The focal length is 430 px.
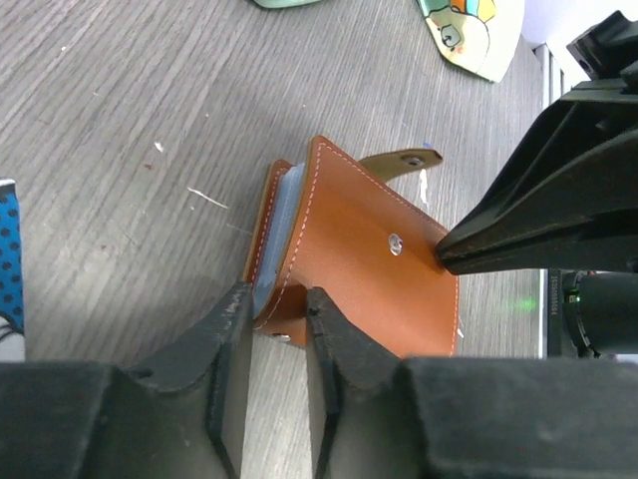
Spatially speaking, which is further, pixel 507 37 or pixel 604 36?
pixel 507 37

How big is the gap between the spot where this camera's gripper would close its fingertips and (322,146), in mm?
57

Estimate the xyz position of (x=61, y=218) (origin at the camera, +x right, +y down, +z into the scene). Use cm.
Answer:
(-7.6, -0.6, 12.0)

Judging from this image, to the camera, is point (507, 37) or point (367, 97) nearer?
point (367, 97)

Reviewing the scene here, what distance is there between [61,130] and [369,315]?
122 millimetres

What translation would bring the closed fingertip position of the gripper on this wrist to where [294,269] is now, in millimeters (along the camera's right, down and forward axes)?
(7, -9, -5)

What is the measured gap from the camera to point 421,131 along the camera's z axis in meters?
0.276

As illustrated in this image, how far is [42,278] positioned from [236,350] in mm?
58

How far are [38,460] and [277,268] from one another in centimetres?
11.7

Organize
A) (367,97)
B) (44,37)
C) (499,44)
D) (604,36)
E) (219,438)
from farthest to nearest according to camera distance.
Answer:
(499,44) > (367,97) > (604,36) > (44,37) > (219,438)

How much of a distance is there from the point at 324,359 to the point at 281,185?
0.318 feet

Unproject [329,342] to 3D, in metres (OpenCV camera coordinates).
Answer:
(0.002, 0.022, 0.092)

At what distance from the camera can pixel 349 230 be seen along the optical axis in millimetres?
164

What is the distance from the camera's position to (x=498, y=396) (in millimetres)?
34

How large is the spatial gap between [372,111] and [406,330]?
12.6 cm

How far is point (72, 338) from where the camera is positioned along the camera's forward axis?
0.115 meters

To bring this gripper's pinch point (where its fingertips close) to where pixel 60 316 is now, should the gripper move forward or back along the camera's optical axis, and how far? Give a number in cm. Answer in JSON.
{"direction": "back", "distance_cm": 3.4}

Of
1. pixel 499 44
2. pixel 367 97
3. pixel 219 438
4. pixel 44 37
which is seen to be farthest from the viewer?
pixel 499 44

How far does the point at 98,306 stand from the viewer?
12.2 cm

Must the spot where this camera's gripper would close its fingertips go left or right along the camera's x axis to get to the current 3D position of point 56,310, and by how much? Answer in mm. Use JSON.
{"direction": "left", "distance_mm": 58}

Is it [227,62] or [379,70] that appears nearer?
[227,62]

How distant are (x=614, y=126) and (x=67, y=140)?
16.9 centimetres

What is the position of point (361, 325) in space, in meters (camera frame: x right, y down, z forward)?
(0.015, 0.032, 0.161)

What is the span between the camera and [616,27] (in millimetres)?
155

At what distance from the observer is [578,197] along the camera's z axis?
0.439ft

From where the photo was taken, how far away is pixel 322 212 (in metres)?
0.156

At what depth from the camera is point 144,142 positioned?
14.3cm
